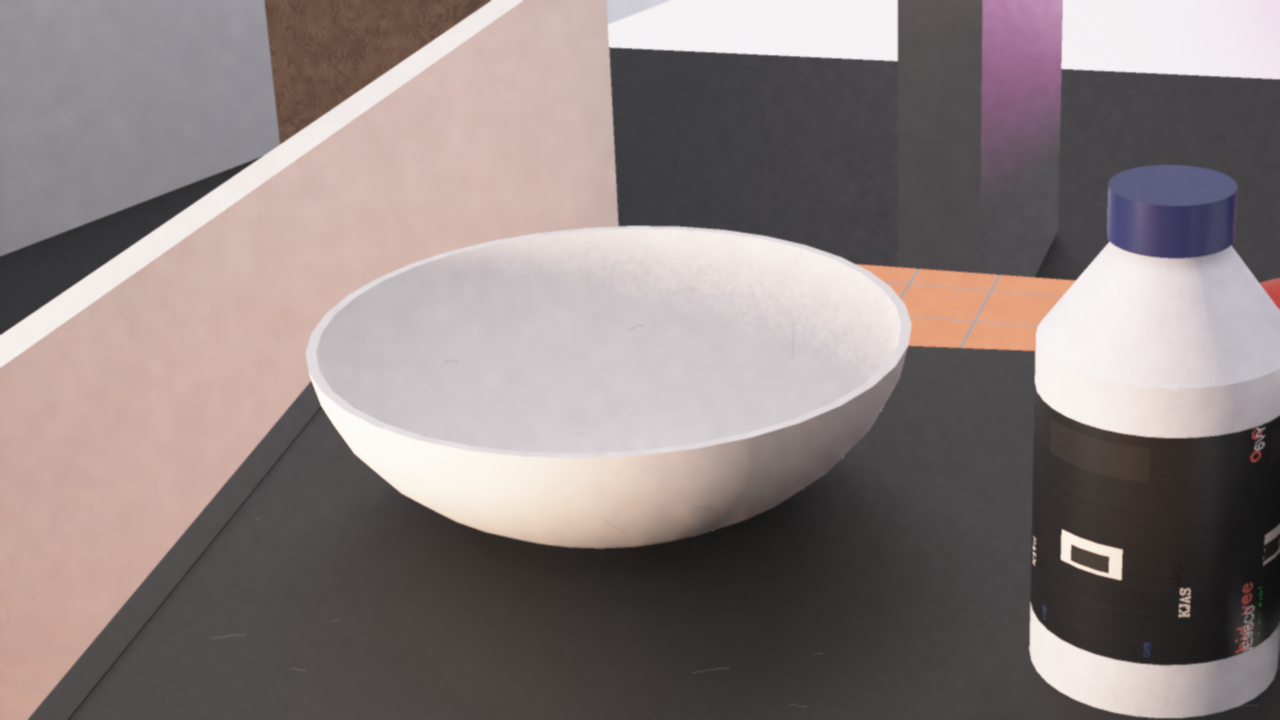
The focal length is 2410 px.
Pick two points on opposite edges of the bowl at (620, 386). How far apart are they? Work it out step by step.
True size ~ 16.3 cm
Edge pixels: (314, 386), (894, 386)
Size in pixels = 894 - 314 = 580 px
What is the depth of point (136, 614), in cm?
66.7
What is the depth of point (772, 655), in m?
0.631
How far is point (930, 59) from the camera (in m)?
3.410
